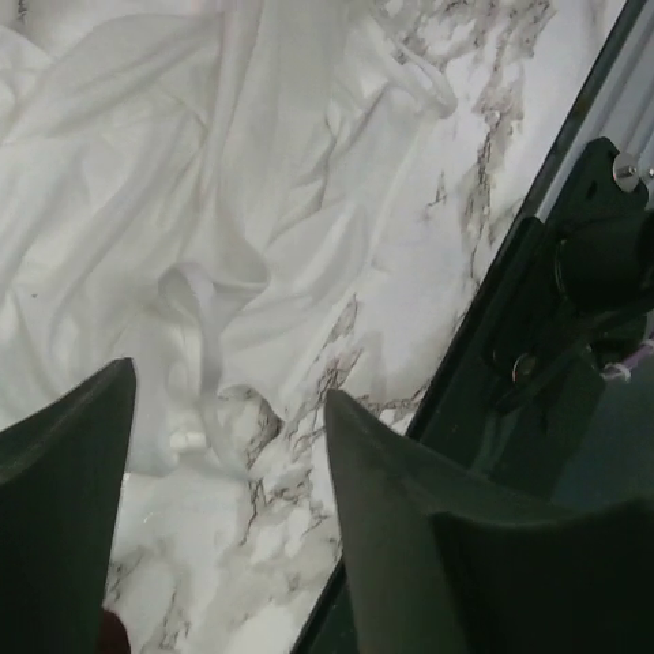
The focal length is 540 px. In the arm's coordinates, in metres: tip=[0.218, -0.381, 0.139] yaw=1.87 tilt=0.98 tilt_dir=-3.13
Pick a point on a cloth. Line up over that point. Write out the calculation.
Cloth: at (83, 205)
Spot straight below the gripper: (163, 388)
Offset right in the image ≈ -0.030 m
Offset up in the image ≈ 0.076 m
Image right, in the arm's axes = (cos(yaw), sin(yaw)) = (cos(1.87), sin(1.87)) = (-0.295, 0.956)
Image up, in the arm's axes = (-sin(yaw), cos(yaw)) = (-0.956, -0.295)
Move = offset right · image right + offset up · image up = -0.030 · (-0.295, 0.956) + 0.076 · (-0.956, -0.295) = (-0.064, -0.051) m
New position = tip + move = (0.218, -0.381) + (-0.064, -0.051) = (0.154, -0.432) m
Distance to move = √((-0.064)² + (-0.051)²) = 0.082 m
Lined up before the move (within 0.02 m)? 0.082 ≥ 0.02, so no
